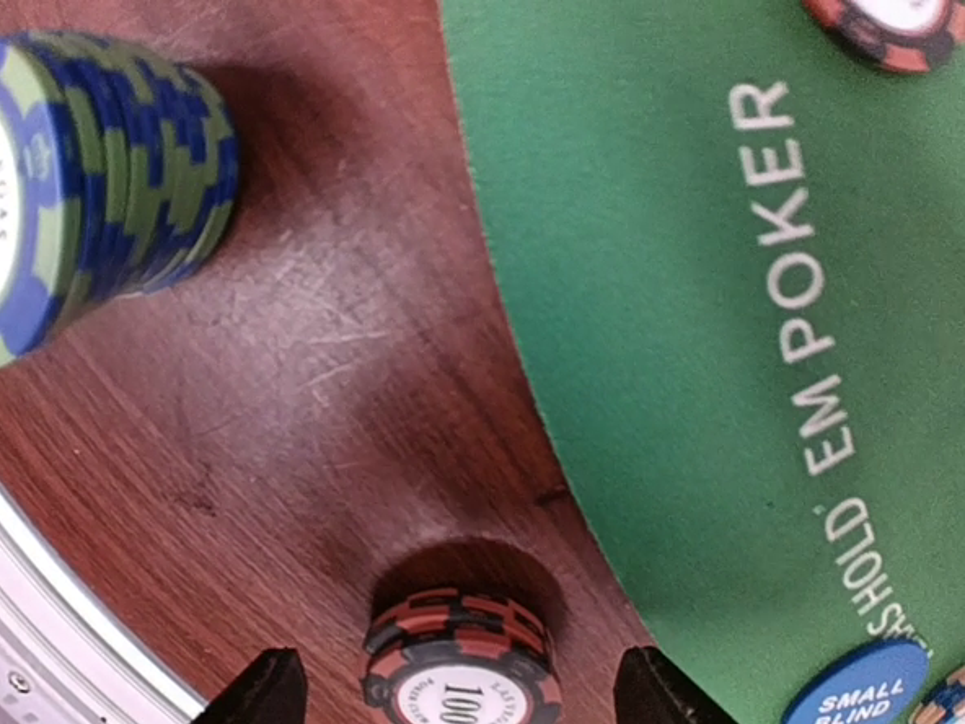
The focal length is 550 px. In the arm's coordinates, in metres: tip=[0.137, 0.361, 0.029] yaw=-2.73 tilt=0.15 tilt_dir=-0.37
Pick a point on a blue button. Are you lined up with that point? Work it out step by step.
Blue button: at (859, 697)
Spot straight below the gripper: (461, 676)
Error right in the image: about 0.108 m
Error up in the image: about -0.035 m
Image right, in the arm's axes = (cos(yaw), sin(yaw)) = (cos(-2.73), sin(-2.73)) = (-0.916, -0.400)
Image up, in the arm's axes = (-sin(yaw), cos(yaw)) = (0.400, -0.916)
Move = error right * image right + error up * image up = 0.108 * (-0.916, -0.400) + (-0.035) * (0.400, -0.916) = (-0.113, -0.011) m
Goal = tip + move = (0.137, 0.361) + (-0.113, -0.011) = (0.024, 0.350) m
Distance to move = sqrt((-0.113)^2 + (-0.011)^2) = 0.114 m
Lined up (within 0.02 m)? 0.114 >= 0.02, so no
